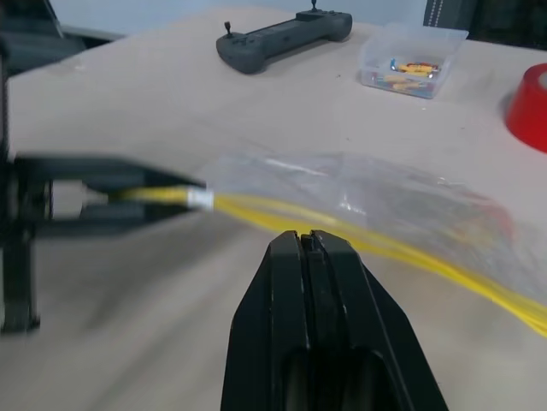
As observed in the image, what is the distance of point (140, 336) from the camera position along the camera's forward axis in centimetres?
19.3

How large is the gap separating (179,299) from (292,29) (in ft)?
1.338

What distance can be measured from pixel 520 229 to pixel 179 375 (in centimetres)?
23.3

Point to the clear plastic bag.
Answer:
(367, 195)

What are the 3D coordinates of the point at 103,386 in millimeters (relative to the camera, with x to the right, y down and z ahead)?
(-86, 95, 174)

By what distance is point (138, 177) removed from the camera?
0.146 metres

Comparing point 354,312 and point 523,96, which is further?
point 523,96

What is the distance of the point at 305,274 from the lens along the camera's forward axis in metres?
0.073

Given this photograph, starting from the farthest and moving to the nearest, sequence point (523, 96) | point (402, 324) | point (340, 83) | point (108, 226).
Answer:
point (340, 83) → point (523, 96) → point (108, 226) → point (402, 324)

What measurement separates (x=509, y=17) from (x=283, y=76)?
709 millimetres

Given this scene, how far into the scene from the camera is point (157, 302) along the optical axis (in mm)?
208

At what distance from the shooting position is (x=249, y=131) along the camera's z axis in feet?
1.126

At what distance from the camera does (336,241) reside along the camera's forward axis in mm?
81

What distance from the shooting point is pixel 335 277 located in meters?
0.069

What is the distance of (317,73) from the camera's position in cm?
44.1

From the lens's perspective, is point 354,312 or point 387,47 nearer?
point 354,312

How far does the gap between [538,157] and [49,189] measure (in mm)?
372

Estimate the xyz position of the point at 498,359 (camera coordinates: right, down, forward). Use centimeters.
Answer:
(11.7, 7.8, 16.9)
